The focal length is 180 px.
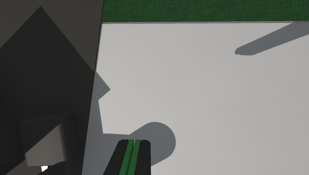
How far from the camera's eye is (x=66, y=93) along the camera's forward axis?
167 millimetres

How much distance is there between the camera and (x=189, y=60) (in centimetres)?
15.1

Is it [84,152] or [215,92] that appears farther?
[84,152]

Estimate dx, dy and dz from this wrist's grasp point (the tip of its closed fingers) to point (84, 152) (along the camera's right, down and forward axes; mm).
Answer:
(-57, 37, 88)

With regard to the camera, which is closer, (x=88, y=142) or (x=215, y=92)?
(x=215, y=92)

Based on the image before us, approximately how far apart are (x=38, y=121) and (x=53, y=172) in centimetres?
6.4

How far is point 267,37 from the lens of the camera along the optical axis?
0.141 m

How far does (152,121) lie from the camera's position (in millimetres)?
160

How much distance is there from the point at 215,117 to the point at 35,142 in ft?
0.495

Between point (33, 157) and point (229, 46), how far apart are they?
7.25 inches

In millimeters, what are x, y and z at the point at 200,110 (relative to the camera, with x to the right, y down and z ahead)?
(39, 19, 153)

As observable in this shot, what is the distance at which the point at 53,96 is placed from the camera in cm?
16.9

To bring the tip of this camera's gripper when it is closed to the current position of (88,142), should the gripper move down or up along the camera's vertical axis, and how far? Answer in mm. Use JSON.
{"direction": "down", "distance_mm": 27}

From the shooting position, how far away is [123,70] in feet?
0.522

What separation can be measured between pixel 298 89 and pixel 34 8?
0.769 feet

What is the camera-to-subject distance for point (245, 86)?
0.480 ft

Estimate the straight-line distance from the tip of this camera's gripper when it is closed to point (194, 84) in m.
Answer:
0.086

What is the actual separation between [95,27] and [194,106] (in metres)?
0.109

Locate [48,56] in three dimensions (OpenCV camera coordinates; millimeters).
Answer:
(-97, -28, 166)

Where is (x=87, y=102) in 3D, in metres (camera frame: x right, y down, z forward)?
(-0.061, 0.013, 0.165)

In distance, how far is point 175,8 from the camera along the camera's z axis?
0.794 meters

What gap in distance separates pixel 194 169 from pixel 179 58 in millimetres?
97

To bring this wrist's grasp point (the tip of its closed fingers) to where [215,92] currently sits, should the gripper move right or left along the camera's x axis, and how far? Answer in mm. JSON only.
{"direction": "right", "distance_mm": 59}

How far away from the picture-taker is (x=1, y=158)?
14.2 centimetres
